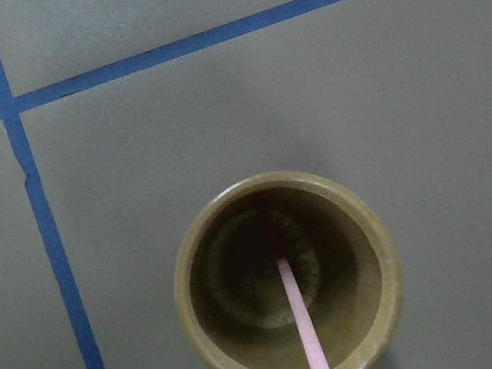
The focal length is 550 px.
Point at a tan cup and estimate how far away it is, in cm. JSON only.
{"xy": [235, 313], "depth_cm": 29.3}
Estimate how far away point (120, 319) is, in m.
0.320
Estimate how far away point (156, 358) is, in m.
0.319
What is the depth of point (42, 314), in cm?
31.7
